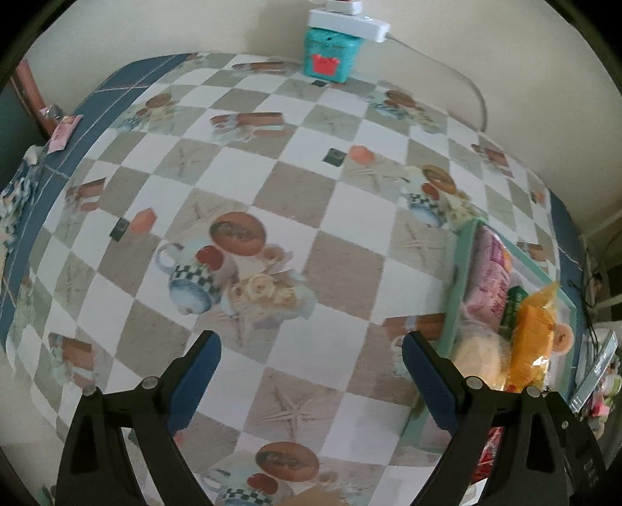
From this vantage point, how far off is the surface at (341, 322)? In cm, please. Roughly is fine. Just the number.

19

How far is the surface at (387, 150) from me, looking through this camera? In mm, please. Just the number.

253

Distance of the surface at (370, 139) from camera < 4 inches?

Nope.

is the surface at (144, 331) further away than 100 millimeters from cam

Yep.

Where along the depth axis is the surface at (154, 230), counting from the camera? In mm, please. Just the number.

192

